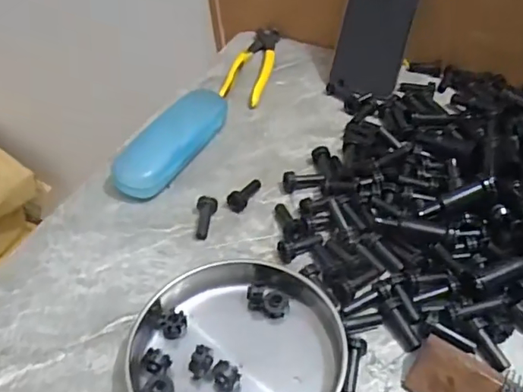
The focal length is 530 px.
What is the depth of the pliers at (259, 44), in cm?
62.0
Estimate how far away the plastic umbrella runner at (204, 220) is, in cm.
44.8
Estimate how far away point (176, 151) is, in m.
0.493
